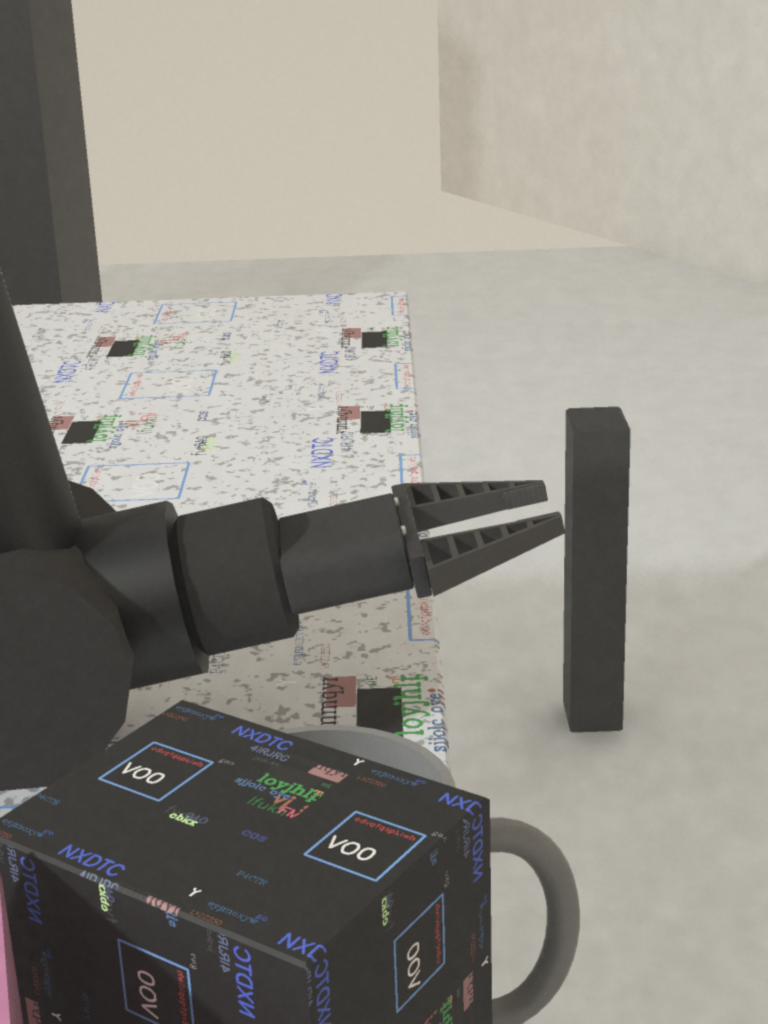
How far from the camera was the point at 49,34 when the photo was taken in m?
2.93

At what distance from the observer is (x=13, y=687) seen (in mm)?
608

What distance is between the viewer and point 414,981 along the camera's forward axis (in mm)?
330

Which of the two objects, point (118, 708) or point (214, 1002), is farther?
point (118, 708)

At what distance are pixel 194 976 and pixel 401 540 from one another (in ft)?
1.07

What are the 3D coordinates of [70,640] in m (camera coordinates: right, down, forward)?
(-0.118, 0.048, 0.603)

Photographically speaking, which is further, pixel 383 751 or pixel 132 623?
pixel 132 623

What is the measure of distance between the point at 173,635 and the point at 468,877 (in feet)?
0.98

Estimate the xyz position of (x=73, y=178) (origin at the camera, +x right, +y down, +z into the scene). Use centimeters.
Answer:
(-60.3, -64.7, 311.0)

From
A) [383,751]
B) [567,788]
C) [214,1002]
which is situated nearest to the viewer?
[214,1002]

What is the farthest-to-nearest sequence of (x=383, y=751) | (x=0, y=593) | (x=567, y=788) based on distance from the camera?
(x=567, y=788)
(x=0, y=593)
(x=383, y=751)

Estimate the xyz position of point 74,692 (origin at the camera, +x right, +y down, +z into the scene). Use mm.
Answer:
(-118, 69, 611)

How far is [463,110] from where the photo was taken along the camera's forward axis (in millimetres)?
5321

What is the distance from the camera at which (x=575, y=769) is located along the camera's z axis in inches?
80.19

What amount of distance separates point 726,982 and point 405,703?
3.491 feet

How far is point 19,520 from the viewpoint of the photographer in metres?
0.60

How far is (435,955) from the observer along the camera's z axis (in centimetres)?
33.6

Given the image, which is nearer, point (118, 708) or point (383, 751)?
point (383, 751)

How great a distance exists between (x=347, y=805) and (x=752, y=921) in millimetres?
1503

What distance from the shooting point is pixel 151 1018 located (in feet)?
1.07

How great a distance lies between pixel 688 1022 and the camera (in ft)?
5.22

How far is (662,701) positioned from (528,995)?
174.6 cm

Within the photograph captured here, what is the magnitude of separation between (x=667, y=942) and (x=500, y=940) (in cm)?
17.8
